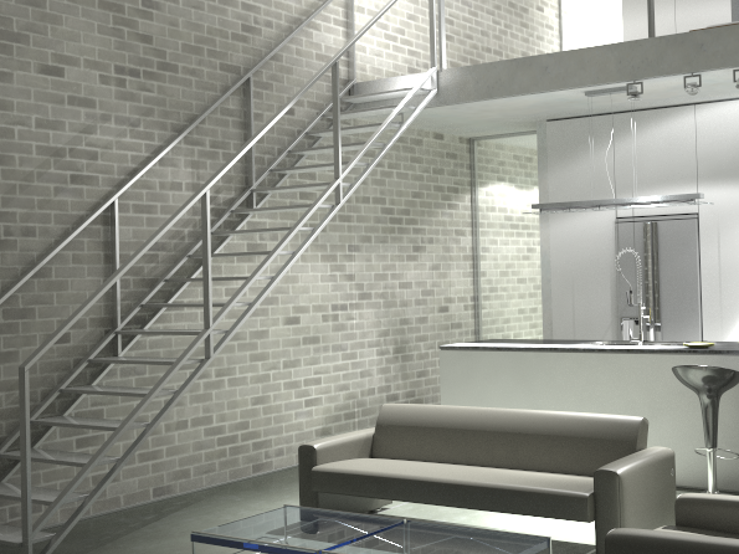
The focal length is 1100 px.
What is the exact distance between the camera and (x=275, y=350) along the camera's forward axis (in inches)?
353

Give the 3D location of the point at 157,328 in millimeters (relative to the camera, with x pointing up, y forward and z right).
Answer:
(-368, 7885, -1521)

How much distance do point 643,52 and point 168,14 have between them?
3.58 meters

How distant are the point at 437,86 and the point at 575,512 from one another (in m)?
4.67

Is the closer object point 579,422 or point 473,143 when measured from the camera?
point 579,422

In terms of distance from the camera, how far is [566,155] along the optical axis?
10329 mm

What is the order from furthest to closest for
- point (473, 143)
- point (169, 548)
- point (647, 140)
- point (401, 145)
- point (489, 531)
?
point (473, 143)
point (401, 145)
point (647, 140)
point (169, 548)
point (489, 531)

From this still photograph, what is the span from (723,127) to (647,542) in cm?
611

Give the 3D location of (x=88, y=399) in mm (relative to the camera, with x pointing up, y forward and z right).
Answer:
(-817, 7362, -1876)

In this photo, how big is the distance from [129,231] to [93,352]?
0.91 meters

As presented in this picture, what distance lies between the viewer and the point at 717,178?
953cm

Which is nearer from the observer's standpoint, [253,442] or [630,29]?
[253,442]

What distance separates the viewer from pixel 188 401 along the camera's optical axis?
8.13 m

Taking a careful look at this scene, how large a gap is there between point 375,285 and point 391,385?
973 mm

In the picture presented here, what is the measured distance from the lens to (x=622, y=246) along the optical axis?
32.8ft

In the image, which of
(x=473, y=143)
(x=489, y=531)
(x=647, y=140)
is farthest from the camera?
(x=473, y=143)

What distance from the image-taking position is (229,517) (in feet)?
23.8

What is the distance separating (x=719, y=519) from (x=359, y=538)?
1.73 meters

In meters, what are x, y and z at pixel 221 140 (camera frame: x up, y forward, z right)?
(1.05, 8.48, -1.14)

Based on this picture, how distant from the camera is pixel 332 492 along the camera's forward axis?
659 cm

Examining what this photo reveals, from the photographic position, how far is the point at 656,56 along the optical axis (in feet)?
27.2

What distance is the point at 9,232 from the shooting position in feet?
22.5

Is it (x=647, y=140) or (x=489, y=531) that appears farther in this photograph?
(x=647, y=140)
